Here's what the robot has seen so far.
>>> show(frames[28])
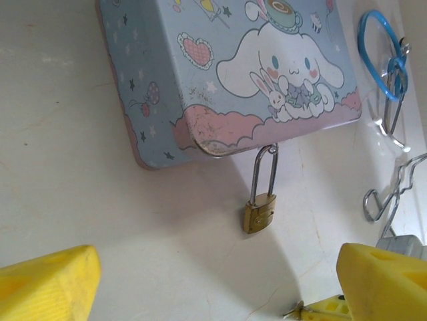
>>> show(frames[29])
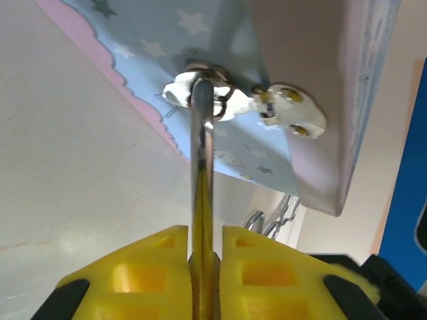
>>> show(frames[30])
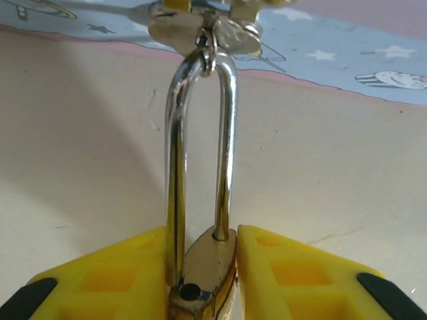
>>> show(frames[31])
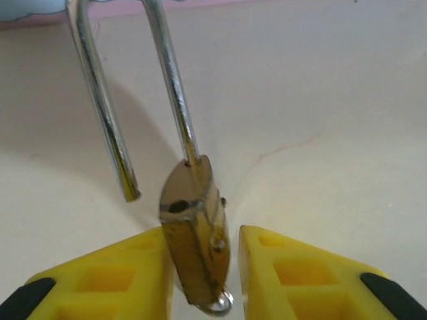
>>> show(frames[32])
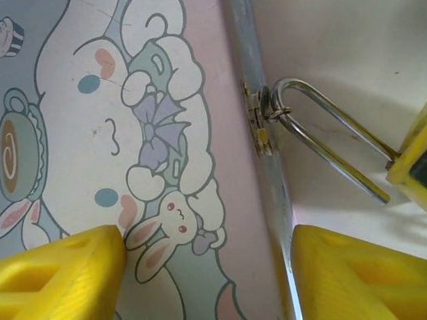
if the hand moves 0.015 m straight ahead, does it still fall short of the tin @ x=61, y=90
Yes
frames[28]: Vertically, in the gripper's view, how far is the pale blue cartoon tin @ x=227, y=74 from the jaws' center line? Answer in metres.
Up: 0.052 m
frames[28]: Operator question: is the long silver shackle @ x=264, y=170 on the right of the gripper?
Yes
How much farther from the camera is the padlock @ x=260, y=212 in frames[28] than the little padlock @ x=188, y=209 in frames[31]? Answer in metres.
0.136 m
